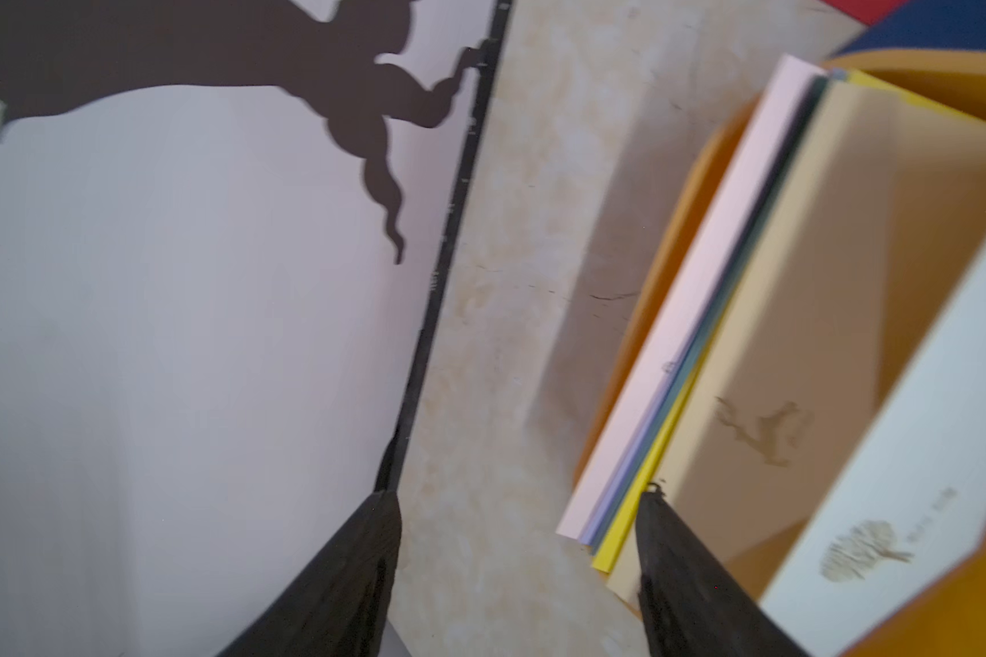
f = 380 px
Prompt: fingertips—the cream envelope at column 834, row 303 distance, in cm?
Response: 12.0

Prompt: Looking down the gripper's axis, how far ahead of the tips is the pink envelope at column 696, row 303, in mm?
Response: 76

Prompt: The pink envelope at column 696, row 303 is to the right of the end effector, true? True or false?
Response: True

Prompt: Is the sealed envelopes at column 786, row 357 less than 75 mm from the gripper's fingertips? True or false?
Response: False

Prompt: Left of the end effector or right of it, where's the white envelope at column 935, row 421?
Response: right

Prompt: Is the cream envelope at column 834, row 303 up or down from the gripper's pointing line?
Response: up

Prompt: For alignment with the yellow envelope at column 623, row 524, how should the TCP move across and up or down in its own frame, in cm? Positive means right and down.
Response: (5.5, 8.5)

